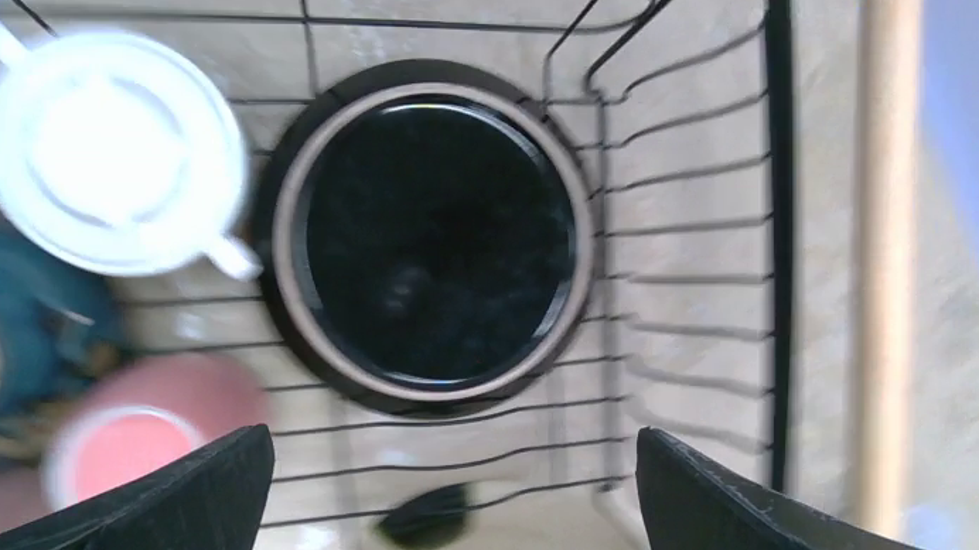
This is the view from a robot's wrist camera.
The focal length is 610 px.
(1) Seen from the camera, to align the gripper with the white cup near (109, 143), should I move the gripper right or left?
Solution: left
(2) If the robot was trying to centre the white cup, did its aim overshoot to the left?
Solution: no
